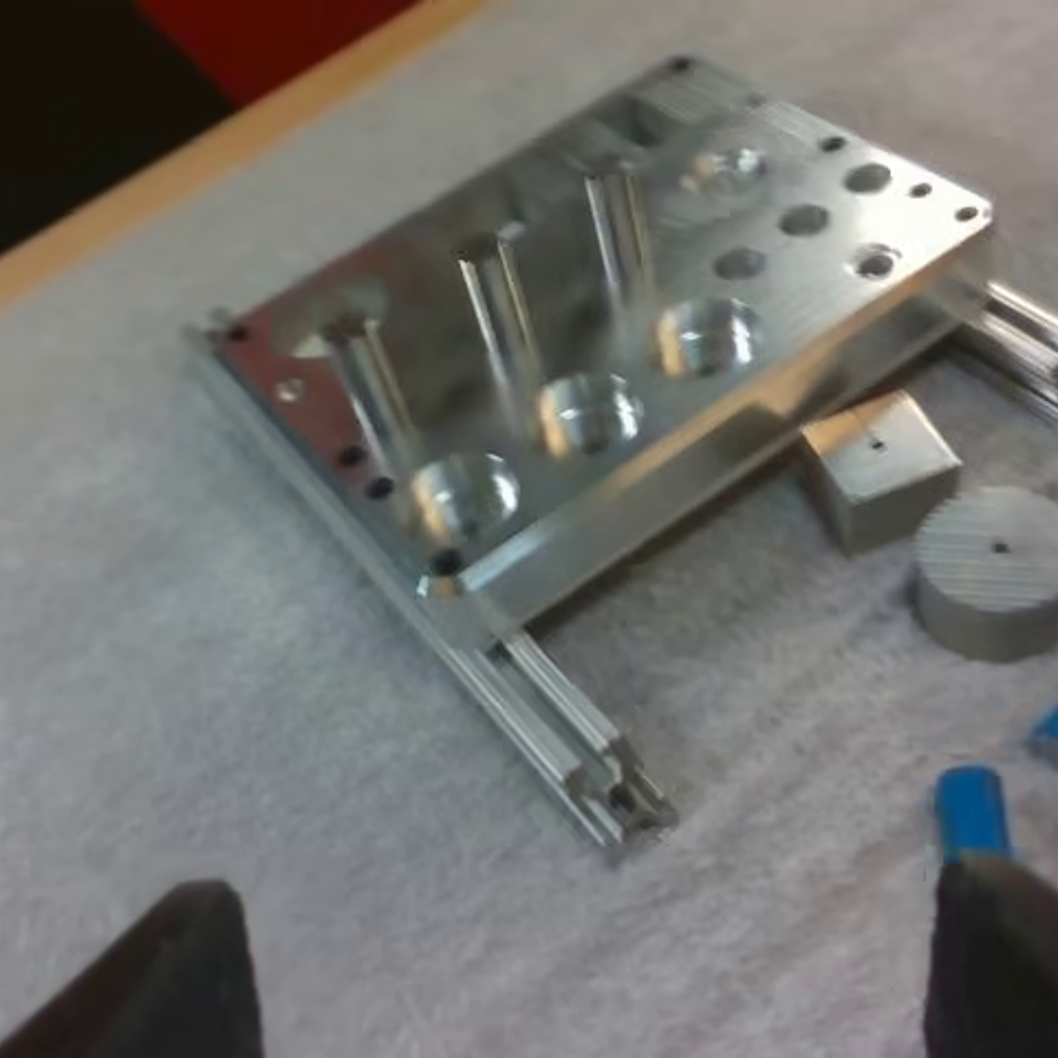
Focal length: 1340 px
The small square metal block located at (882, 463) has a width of 48 mm.
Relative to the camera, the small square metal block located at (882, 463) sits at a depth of 454 mm.
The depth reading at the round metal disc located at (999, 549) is 424 mm.
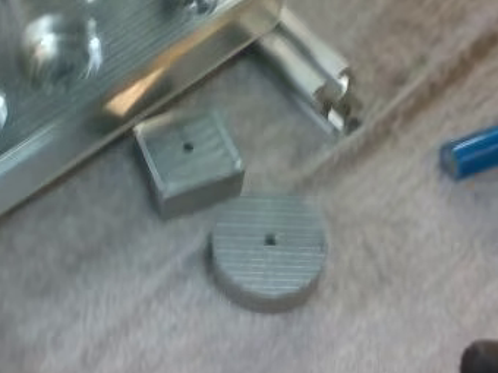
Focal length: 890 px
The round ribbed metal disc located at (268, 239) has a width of 49 mm.
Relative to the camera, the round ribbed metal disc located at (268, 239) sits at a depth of 383 mm.
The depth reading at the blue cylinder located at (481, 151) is 416 mm.
